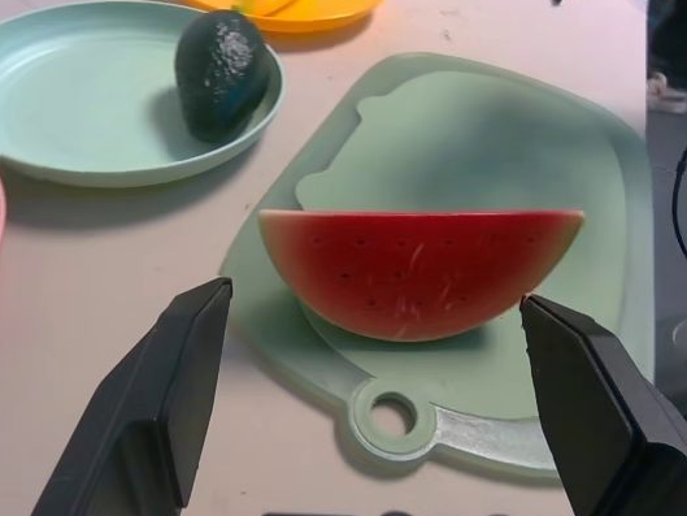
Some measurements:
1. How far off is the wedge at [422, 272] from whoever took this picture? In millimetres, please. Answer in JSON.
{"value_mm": 209}
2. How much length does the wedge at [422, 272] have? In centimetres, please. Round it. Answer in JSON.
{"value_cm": 12}
